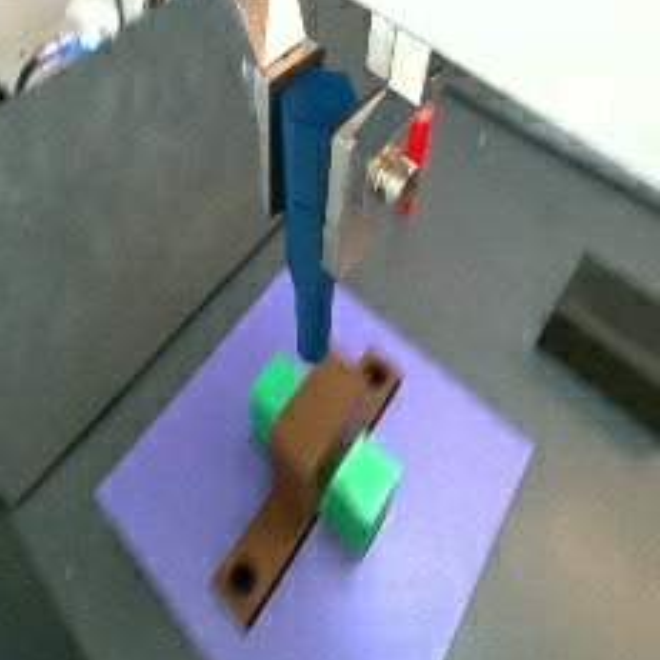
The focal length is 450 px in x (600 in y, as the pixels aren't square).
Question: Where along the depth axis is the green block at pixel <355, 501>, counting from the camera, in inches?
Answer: 10.3 in.

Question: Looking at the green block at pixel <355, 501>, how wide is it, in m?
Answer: 0.036 m.

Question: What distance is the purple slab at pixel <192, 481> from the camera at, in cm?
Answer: 32.4 cm.

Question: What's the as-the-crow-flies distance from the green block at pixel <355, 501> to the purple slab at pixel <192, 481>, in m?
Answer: 0.125 m.

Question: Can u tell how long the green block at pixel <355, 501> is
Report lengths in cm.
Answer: 5.7 cm.

